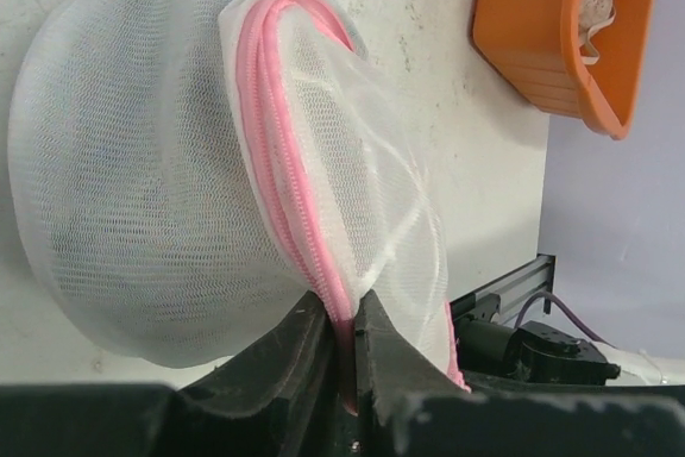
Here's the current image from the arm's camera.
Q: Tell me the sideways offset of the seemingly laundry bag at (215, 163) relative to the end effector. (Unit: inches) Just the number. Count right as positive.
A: -1.5
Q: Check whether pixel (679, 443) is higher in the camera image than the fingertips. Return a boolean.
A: False
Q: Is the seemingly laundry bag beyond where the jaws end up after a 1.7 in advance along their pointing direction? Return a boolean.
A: False
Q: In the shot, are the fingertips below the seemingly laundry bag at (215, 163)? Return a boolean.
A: True
